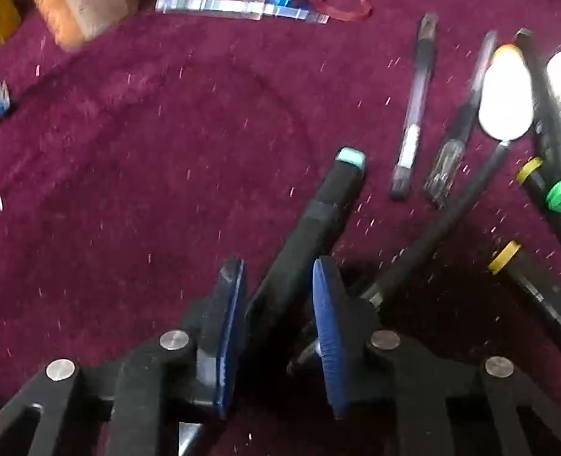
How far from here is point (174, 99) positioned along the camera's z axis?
0.204m

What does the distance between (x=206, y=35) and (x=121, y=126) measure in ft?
0.293

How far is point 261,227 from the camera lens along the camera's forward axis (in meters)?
0.163

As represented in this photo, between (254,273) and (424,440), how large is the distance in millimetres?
106

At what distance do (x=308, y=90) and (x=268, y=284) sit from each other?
4.48 inches

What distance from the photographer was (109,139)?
0.643 feet

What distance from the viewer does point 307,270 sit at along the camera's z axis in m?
0.140

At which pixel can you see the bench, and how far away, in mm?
[113, 167], 187 mm

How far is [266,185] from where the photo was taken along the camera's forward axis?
0.171 meters

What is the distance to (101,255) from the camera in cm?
16.4

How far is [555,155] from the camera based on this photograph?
136 mm

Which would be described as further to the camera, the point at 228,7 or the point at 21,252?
the point at 228,7

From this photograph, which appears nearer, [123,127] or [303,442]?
[303,442]

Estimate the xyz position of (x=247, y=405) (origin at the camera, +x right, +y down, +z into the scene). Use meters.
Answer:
(-0.012, 0.066, 0.129)

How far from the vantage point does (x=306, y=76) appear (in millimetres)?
201

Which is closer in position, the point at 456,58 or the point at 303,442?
the point at 303,442

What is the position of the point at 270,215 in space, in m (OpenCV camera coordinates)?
(-0.005, -0.005, 0.165)

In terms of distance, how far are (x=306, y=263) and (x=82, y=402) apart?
0.094 meters
